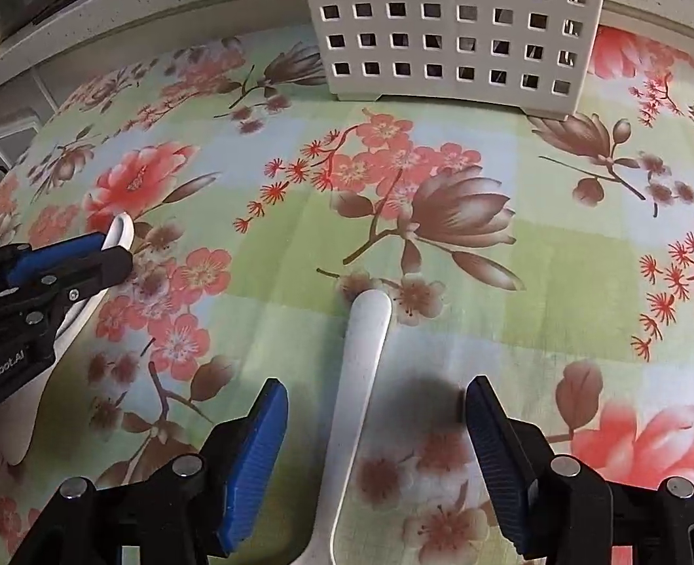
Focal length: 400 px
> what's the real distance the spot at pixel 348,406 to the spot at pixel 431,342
Measured in 3D, the distance from the spot at pixel 348,406 to the spot at pixel 431,342 is 36mm.
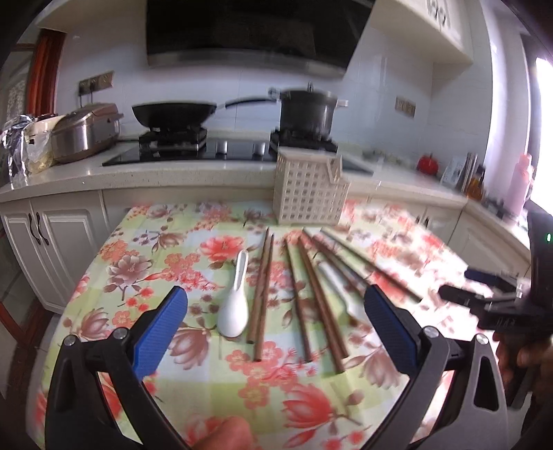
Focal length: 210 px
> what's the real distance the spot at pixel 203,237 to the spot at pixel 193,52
Measured in 3D, the distance from the spot at pixel 203,237 to the spot at pixel 193,52 is 810mm.
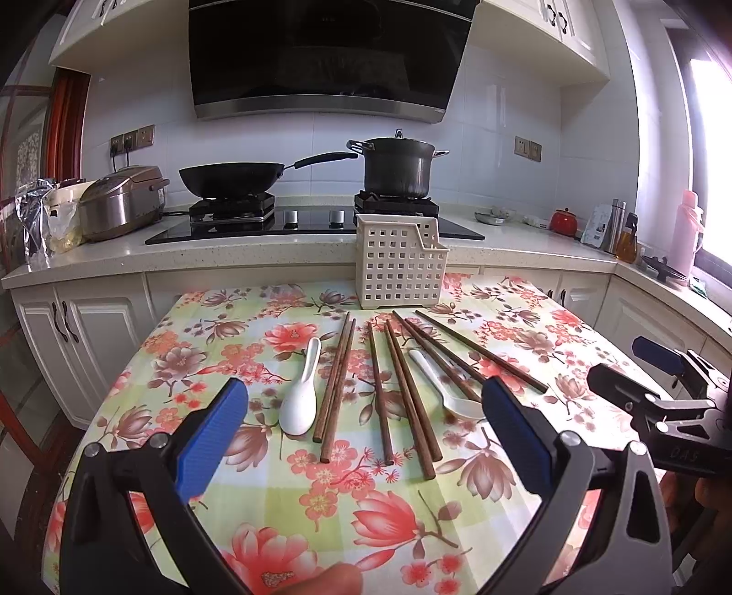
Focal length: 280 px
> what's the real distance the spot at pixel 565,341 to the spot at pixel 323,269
Measured in 3D, the distance from the spot at pixel 565,341 to the spot at pixel 323,269 is 460mm.
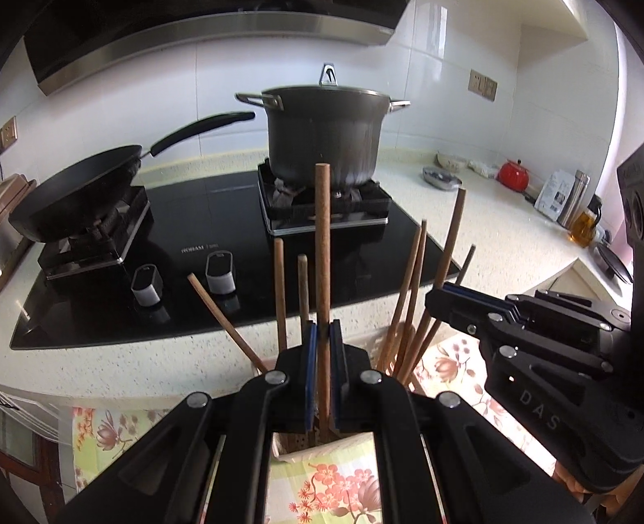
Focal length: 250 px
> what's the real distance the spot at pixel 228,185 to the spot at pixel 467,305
Measured in 3D, the distance from the spot at pixel 228,185 to the spot at pixel 467,305 is 530mm.
